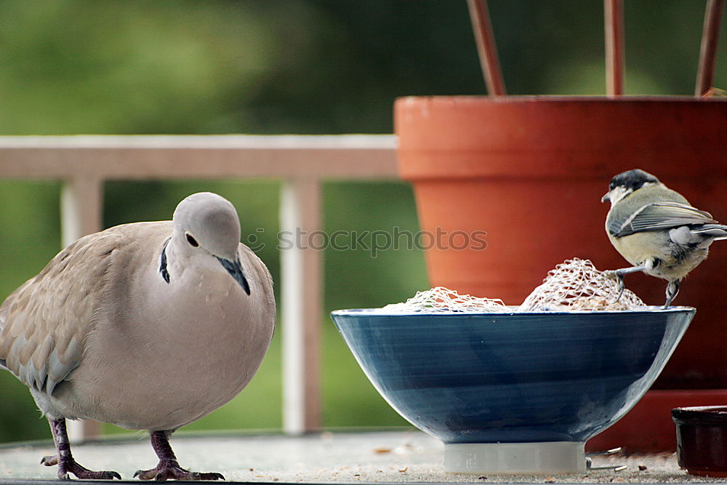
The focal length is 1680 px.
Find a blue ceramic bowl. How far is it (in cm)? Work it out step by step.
Pixel: (512, 368)
Edge pixels: (363, 371), (663, 365)
Size in pixels = sqrt((663 - 363)^2 + (371 - 365)^2) = 300 px
Actual size: about 13.7 cm
Depth = focal length * actual size / size in pixels = 1680 * 13.7 / 300 = 76.7 cm
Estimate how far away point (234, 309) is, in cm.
76.7
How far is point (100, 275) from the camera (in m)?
0.805
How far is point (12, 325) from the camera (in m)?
0.864
